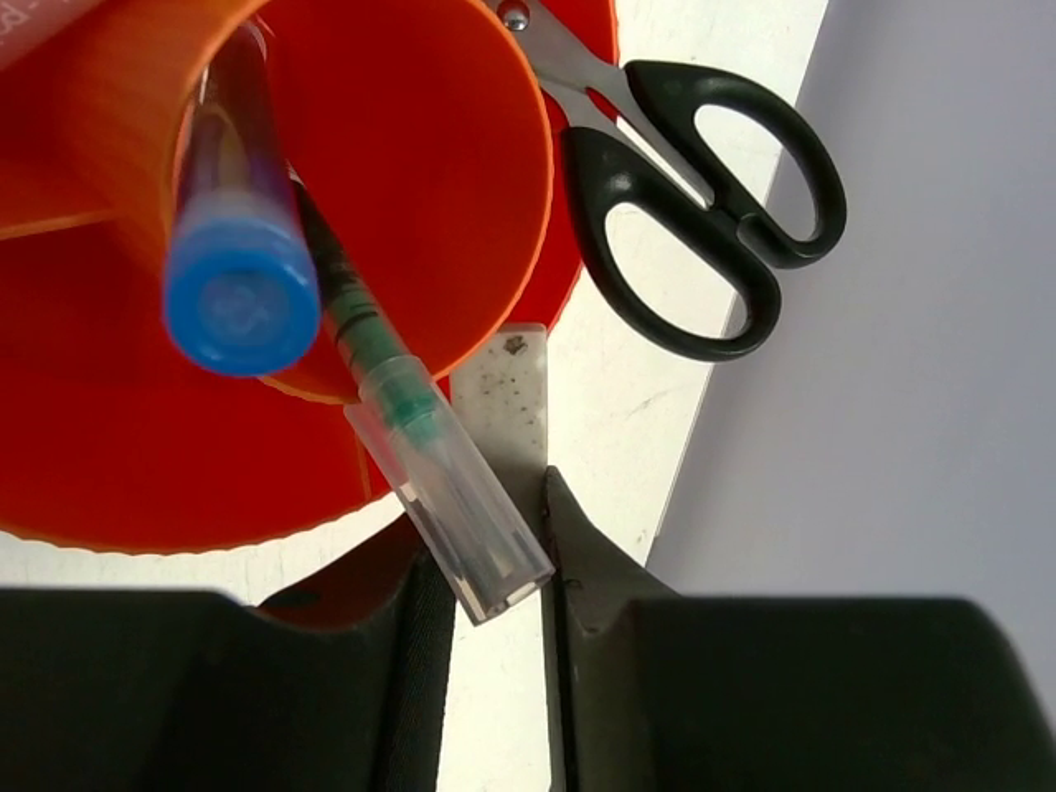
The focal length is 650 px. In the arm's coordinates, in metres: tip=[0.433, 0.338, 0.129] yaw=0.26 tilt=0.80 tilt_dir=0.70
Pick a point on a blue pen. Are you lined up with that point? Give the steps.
Blue pen: pixel (243, 312)
Spot straight below the gripper: (284, 321)
Offset right in the picture ≈ -0.055 m
Offset up in the picture ≈ 0.067 m
Picture right, in the arm's axes = (cos(yaw), sin(yaw)) = (cos(0.26), sin(0.26)) = (0.966, 0.257)
Picture up, in the arm's axes = (-sin(yaw), cos(yaw)) = (-0.257, 0.966)
Move = offset right × picture right + offset up × picture up = -0.055 × (0.966, 0.257) + 0.067 × (-0.257, 0.966) = (-0.070, 0.051) m
New position = tip + move = (0.433, 0.338) + (-0.070, 0.051) = (0.363, 0.389) m
Distance to move = √((-0.070)² + 0.051²) = 0.087 m
Lined up (within 0.02 m)? 0.087 ≥ 0.02, so no
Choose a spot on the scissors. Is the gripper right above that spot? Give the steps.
Scissors: pixel (657, 98)
Spot straight below the gripper: (284, 321)
Offset right in the picture ≈ 0.051 m
Offset up in the picture ≈ 0.075 m
Picture right, in the arm's axes = (cos(yaw), sin(yaw)) = (cos(0.26), sin(0.26)) = (0.966, 0.257)
Picture up, in the arm's axes = (-sin(yaw), cos(yaw)) = (-0.257, 0.966)
Move = offset right × picture right + offset up × picture up = 0.051 × (0.966, 0.257) + 0.075 × (-0.257, 0.966) = (0.030, 0.086) m
New position = tip + move = (0.433, 0.338) + (0.030, 0.086) = (0.463, 0.424) m
Distance to move = √(0.030² + 0.086²) = 0.091 m
Lined up (within 0.02 m)? 0.091 ≥ 0.02, so no
